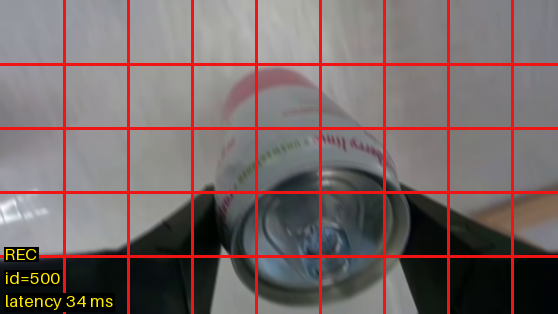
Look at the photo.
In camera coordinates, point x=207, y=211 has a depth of 8.5 centimeters.
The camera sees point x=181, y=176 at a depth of 20.0 centimeters.
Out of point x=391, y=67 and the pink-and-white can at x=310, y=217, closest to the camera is the pink-and-white can at x=310, y=217.
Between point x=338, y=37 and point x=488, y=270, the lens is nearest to point x=488, y=270.
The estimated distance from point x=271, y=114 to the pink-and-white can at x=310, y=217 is 3.7 centimeters.
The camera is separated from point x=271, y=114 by 9.8 centimeters.
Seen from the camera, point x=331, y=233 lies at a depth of 8.4 centimeters.
